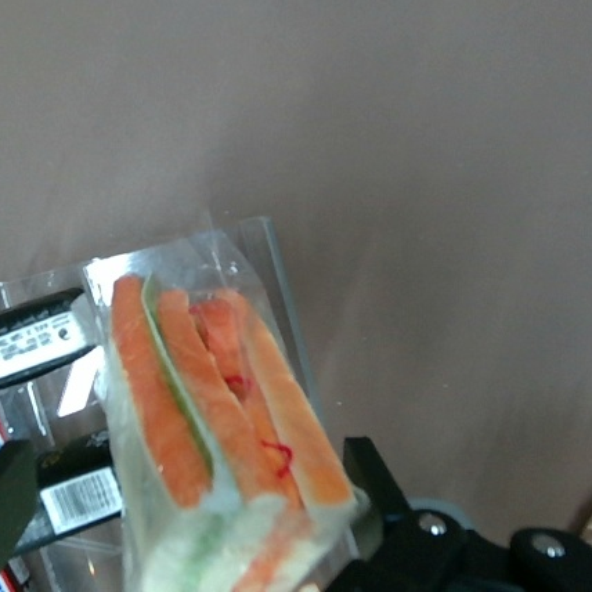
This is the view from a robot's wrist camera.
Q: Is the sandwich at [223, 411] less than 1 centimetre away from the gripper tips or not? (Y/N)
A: N
